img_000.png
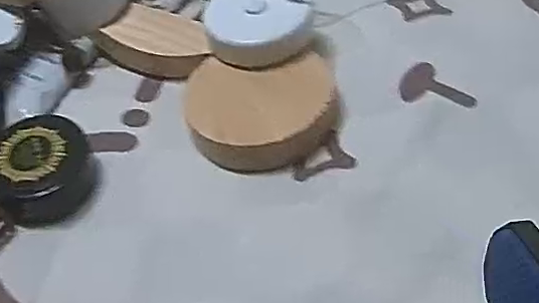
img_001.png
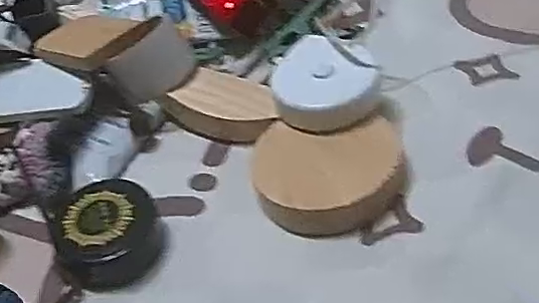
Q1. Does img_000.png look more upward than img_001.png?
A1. no

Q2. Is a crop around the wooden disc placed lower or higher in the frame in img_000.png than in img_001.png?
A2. higher

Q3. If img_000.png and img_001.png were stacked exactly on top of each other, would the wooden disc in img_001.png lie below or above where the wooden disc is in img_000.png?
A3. below

